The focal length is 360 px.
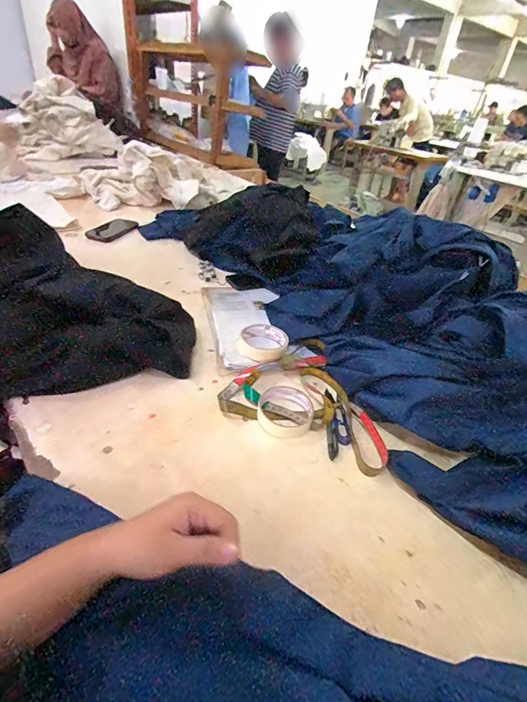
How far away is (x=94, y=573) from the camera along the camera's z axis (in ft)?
0.930

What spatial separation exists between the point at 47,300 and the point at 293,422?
0.477m

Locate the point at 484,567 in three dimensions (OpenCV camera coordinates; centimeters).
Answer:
(24.5, 24.0, 41.2)

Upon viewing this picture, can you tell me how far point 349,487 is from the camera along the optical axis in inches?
18.67

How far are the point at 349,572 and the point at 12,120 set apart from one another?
86.79 inches

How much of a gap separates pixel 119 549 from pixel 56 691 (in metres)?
0.113

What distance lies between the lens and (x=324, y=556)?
15.80 inches

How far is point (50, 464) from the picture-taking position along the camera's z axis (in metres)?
0.456

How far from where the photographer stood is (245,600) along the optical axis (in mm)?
334

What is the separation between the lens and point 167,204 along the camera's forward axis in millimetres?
1352

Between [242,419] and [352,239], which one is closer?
[242,419]

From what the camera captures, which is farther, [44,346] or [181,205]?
[181,205]

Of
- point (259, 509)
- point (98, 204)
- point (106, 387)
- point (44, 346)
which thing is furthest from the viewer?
point (98, 204)

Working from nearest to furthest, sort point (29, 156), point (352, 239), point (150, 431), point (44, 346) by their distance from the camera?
point (150, 431) < point (44, 346) < point (352, 239) < point (29, 156)

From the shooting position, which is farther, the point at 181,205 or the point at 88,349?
the point at 181,205

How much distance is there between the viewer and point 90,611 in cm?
30.4

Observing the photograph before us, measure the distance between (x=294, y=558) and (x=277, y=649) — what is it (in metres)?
0.085

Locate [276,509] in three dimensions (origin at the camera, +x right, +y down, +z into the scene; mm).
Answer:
(15, 188, 439)

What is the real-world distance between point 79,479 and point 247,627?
260 millimetres

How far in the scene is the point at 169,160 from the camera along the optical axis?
1.279 m

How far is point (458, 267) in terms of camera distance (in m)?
0.650

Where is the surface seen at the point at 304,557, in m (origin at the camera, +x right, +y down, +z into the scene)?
(0.043, 0.221, 0.397)

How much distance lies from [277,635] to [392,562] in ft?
0.505
